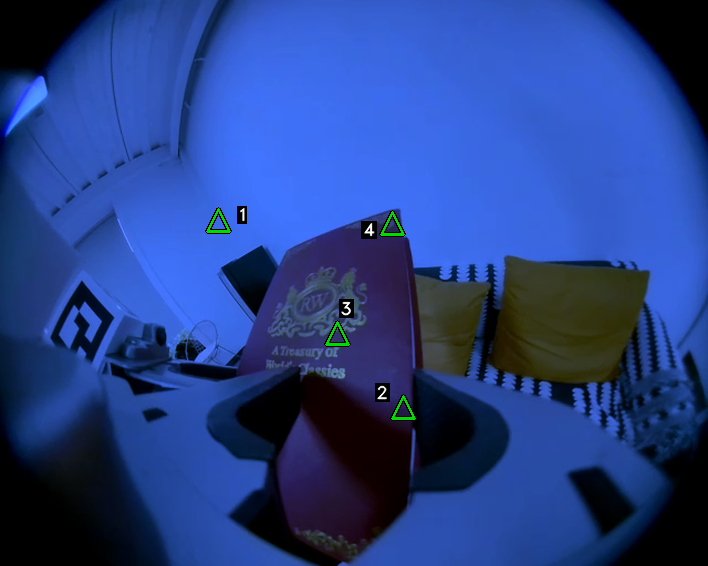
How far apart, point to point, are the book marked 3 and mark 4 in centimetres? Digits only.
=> 8.7
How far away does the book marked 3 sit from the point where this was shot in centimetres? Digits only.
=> 8.7
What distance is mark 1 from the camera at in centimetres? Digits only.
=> 148.3
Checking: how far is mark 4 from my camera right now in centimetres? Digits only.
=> 11.9
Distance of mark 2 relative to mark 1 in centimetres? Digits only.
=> 224.3
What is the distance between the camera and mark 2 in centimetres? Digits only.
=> 5.3
